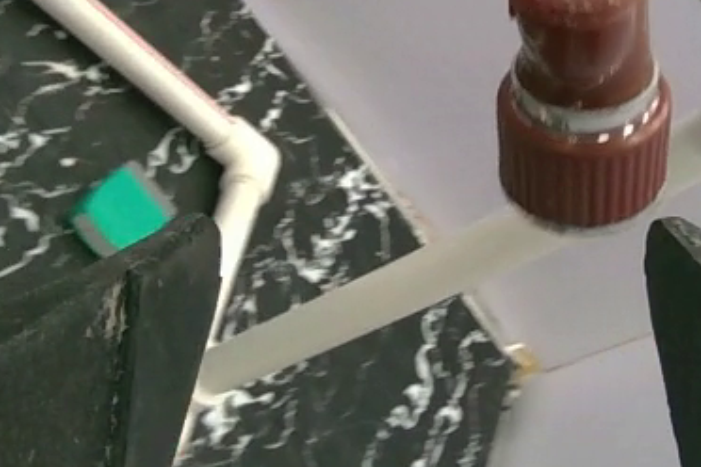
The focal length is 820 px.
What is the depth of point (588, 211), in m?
0.165
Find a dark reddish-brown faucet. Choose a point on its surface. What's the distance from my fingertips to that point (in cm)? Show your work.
Where the fingertips would meet: at (429, 231), depth ~ 14.9 cm
Dark reddish-brown faucet: at (585, 93), depth ~ 14.6 cm
Forward = object depth - fingertip depth = 14.6 - 14.9 = -0.3 cm
Right of the fingertips ~ 2.8 cm
Down from the fingertips ~ -2.5 cm
Straight-line distance = sqrt(forward**2 + right**2 + down**2) = sqrt((-0.3)**2 + 2.8**2 + (-2.5)**2) = 3.8 cm
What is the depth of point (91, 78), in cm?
51.9
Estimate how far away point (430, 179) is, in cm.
77.5
